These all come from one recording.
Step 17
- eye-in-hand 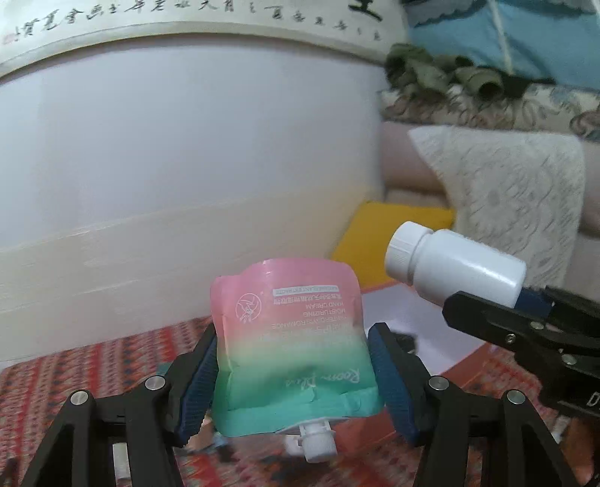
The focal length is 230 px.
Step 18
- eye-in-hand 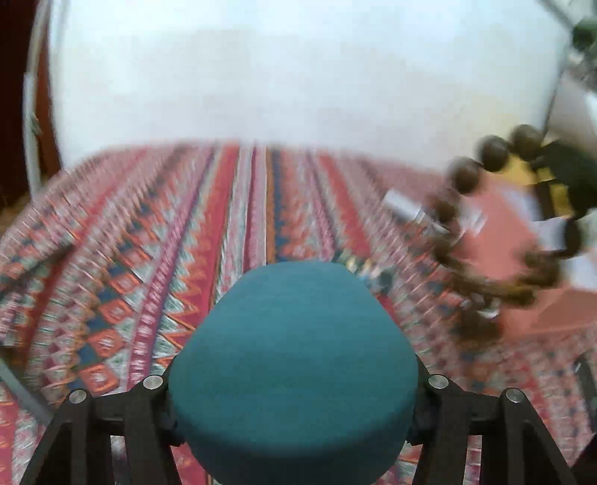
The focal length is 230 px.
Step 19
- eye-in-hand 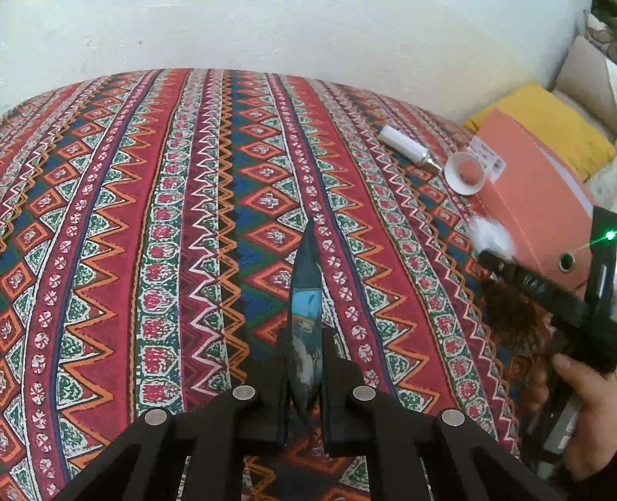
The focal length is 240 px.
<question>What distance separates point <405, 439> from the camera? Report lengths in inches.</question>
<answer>Somewhere near 1.9in.</answer>
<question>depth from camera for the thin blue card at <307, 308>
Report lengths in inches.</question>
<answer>Roughly 3.8in.</answer>
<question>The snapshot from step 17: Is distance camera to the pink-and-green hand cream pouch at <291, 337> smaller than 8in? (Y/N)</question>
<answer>Y.</answer>
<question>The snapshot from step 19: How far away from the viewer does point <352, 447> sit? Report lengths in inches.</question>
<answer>It's 2.1in away.</answer>
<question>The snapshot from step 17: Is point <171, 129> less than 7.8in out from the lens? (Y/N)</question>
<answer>N.</answer>
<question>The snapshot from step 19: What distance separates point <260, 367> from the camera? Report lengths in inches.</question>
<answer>It's 3.4in away.</answer>
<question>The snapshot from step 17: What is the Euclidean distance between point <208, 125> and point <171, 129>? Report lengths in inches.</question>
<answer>Roughly 3.4in in a straight line.</answer>
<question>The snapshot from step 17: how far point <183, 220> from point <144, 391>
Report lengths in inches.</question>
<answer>Straight line: 20.3in.</answer>
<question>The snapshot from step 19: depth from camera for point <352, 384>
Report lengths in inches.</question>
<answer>The camera is 3.0in from point <352, 384>.</answer>
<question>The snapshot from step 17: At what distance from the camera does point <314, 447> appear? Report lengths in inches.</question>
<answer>Point <314, 447> sits about 2.5in away.</answer>
